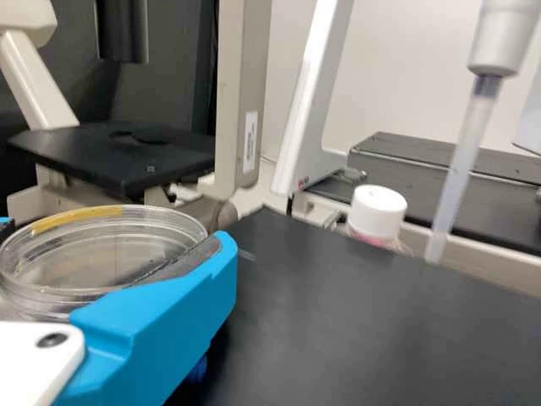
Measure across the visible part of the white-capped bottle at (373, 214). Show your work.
Real size ~ 3.8 cm
Endpoints: (349, 209), (402, 221)
Apparent size = sqrt((402 - 349)**2 + (221 - 209)**2) = 54 px
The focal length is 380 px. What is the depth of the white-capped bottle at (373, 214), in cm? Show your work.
Depth = focal length * real size / apparent size = 380 * 3.8 / 54 = 26.7 cm
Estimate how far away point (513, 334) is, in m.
0.19
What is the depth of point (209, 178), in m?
0.34
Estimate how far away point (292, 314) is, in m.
0.18
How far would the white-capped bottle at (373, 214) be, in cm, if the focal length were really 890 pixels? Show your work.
Depth = focal length * real size / apparent size = 890 * 3.8 / 54 = 62.6 cm
